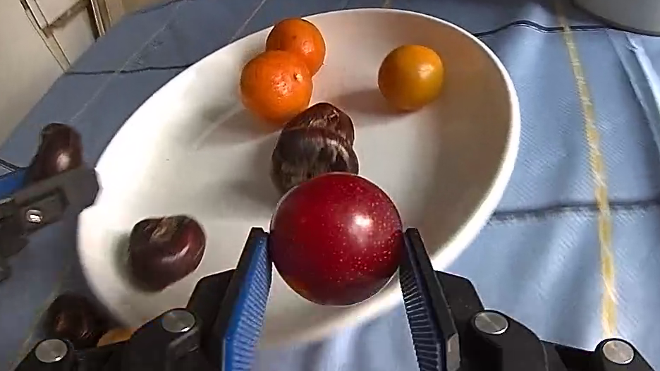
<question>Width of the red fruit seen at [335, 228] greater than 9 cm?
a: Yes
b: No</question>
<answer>b</answer>
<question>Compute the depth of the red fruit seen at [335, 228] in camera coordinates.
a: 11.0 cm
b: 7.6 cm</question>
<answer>a</answer>
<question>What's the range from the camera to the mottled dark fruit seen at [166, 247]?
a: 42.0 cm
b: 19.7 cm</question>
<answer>b</answer>
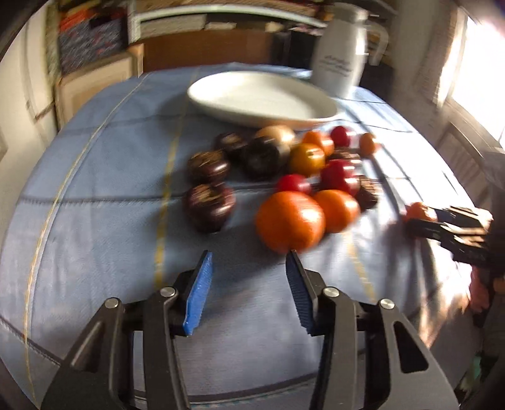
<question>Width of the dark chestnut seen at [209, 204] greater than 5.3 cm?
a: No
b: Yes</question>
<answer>a</answer>
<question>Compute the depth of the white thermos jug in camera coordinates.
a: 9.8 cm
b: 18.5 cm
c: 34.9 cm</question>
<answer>c</answer>
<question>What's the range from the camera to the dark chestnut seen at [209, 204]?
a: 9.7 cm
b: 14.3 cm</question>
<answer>b</answer>
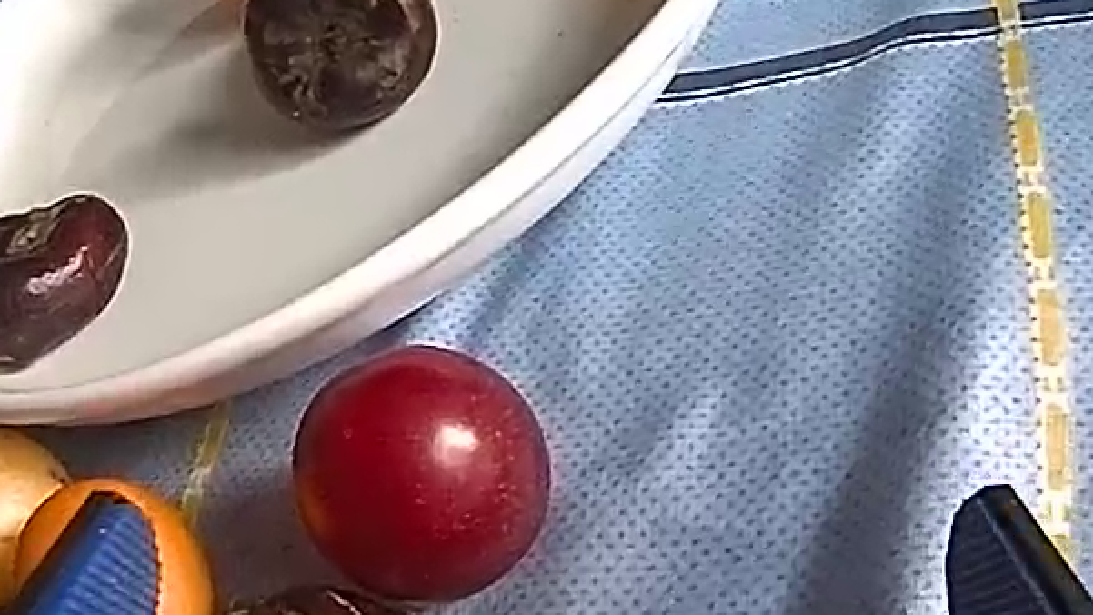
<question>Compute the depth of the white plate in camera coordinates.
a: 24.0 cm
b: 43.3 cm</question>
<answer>a</answer>
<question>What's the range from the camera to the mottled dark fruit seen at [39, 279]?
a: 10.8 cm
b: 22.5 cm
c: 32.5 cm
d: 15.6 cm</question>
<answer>b</answer>
